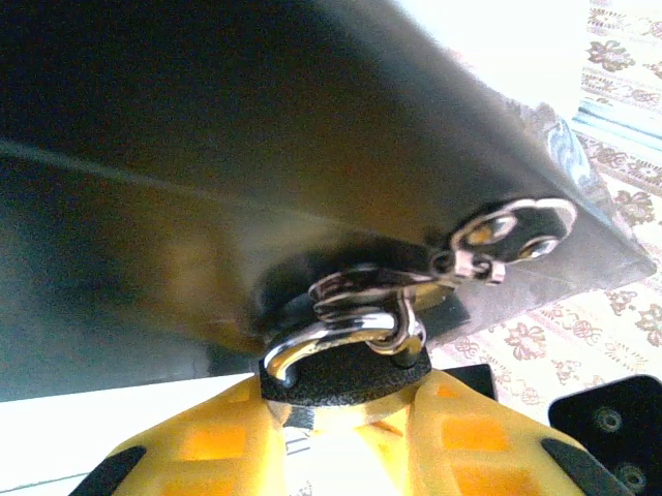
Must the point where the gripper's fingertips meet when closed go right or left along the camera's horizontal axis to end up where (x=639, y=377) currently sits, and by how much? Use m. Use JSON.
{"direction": "right", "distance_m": 0.104}

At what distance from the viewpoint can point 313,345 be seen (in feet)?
0.23

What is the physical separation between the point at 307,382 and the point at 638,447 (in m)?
0.12

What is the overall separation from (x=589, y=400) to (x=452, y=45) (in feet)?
1.04

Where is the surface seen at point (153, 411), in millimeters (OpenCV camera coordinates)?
(-159, 143, 350)

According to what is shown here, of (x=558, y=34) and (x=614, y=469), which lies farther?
(x=558, y=34)

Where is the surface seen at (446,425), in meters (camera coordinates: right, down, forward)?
(0.019, 0.031, 0.070)

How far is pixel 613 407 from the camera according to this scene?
13.9cm

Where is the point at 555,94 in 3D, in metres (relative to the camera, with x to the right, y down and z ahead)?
(0.321, -0.224, 0.578)

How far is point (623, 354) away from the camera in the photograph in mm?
615

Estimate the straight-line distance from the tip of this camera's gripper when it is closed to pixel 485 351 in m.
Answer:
0.69

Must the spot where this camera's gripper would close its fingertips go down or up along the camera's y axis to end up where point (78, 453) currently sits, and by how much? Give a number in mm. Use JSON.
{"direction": "down", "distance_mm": 128}

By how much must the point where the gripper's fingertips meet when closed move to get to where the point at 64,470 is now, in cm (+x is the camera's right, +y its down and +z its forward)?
(-21.5, 14.1, 22.2)

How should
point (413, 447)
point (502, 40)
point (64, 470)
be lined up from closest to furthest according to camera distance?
point (413, 447)
point (64, 470)
point (502, 40)

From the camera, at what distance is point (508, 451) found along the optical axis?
6.1cm

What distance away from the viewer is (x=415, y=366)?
0.08 m

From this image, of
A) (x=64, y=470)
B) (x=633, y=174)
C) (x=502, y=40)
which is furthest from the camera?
(x=633, y=174)

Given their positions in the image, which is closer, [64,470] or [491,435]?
[491,435]

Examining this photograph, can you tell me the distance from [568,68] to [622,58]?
0.317 ft

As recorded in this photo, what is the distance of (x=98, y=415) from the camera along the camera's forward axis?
1.012 feet

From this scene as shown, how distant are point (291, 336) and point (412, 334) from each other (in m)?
0.02

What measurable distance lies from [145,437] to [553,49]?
59.5cm

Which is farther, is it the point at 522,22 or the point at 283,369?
the point at 522,22

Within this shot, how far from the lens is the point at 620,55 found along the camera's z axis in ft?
1.89

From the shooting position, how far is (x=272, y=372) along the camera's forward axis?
0.07 m

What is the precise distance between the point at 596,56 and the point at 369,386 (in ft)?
2.40

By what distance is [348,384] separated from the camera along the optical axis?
0.07 m
